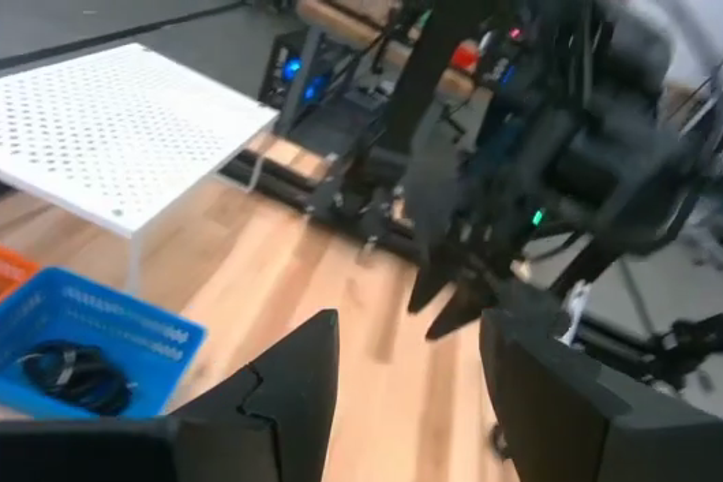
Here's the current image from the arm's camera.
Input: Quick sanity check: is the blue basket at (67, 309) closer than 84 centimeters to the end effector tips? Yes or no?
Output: Yes
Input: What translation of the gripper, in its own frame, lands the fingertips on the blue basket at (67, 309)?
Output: 30.3 centimeters left, 13.9 centimeters down and 27.3 centimeters forward
